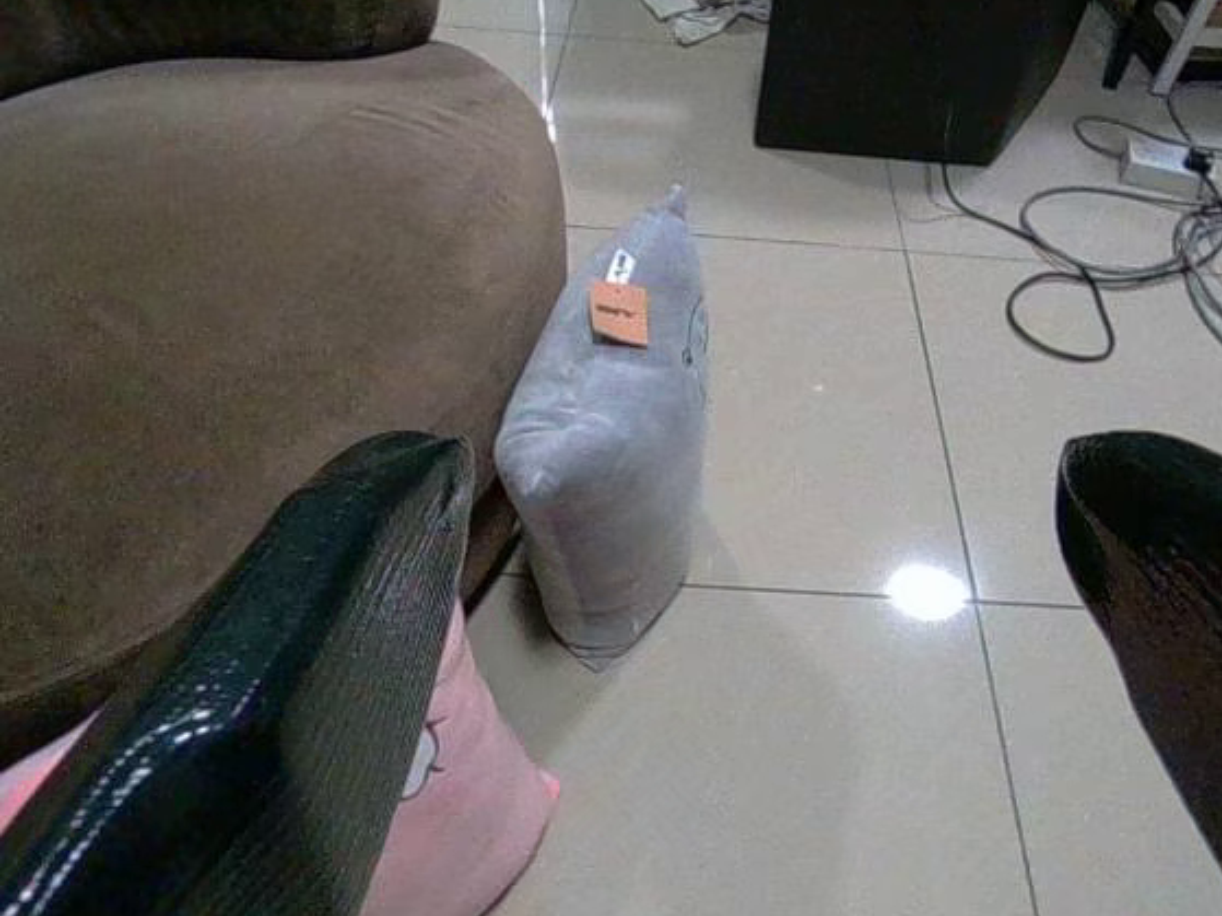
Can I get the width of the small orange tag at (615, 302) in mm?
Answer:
37 mm
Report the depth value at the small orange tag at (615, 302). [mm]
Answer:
606 mm
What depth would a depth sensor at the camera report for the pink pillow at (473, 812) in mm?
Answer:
569 mm
